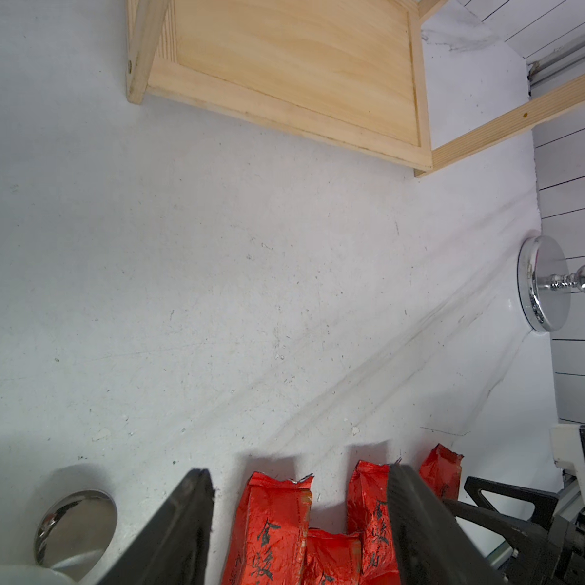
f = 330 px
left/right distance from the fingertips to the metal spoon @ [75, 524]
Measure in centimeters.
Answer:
Around 10.9 cm to the left.
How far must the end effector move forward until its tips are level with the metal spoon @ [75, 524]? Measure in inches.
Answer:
1.5 in.
